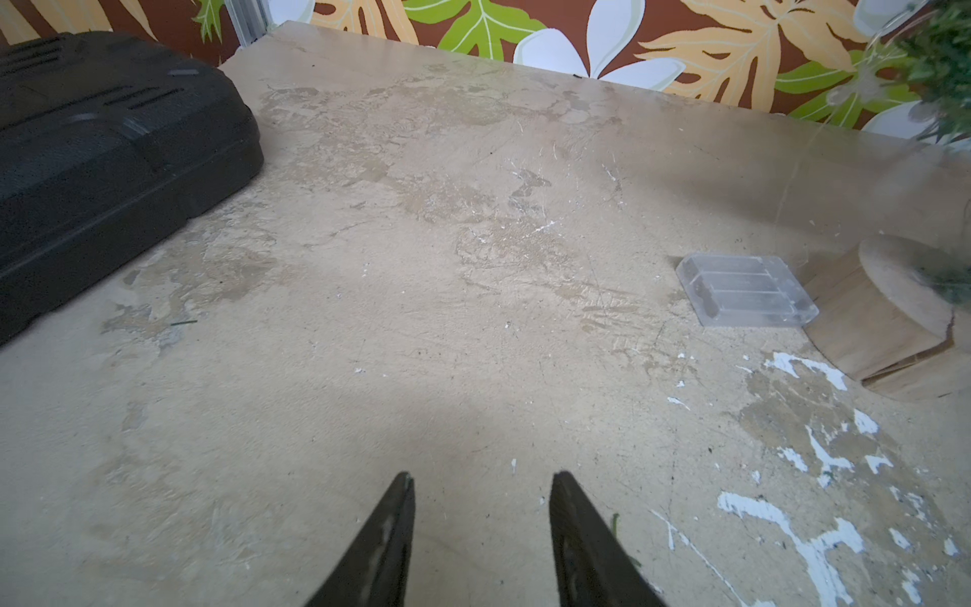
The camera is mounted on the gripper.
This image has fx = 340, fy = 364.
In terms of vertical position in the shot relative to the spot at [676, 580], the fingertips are further up.
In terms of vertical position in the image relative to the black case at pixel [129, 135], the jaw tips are further down.
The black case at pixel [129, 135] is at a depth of 7 inches.
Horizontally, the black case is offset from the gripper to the left.
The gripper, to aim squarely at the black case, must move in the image up.
